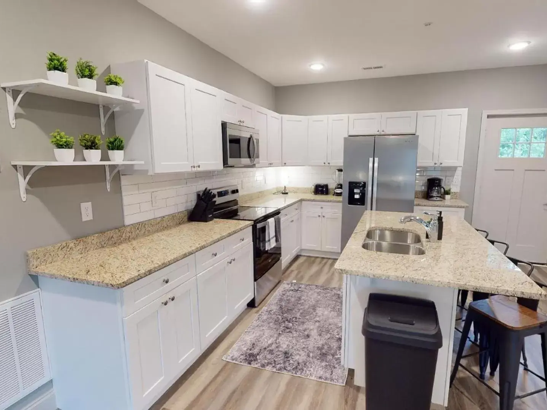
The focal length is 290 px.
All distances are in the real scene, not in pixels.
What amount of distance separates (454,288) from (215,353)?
180cm

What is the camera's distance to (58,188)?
183 cm

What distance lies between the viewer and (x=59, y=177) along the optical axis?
183cm

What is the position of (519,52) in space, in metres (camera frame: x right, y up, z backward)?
(2.80, 1.74, -3.22)

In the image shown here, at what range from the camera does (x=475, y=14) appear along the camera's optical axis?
2.35m

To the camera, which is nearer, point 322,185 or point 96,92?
point 96,92

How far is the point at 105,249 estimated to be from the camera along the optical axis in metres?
2.03

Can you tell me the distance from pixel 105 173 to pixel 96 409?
4.75 feet

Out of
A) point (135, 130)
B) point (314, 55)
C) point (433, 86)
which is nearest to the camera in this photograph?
point (135, 130)

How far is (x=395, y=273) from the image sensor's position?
58.5 inches

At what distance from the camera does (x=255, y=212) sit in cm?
330

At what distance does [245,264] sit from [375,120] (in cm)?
284

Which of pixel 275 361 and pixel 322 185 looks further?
pixel 322 185

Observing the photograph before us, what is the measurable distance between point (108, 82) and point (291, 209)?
2638 mm

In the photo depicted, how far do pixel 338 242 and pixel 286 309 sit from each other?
1.69 metres

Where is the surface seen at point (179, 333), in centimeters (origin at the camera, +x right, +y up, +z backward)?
(-61, -84, -195)

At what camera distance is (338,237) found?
4.31 metres

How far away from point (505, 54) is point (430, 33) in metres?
1.31

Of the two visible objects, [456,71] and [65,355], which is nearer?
[65,355]

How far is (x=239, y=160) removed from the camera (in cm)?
309

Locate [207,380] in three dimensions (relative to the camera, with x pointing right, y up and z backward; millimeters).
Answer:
(-454, -1227, -2065)

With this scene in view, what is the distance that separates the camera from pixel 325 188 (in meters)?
4.79

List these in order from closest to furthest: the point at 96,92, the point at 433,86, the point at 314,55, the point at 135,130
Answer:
the point at 96,92, the point at 135,130, the point at 314,55, the point at 433,86
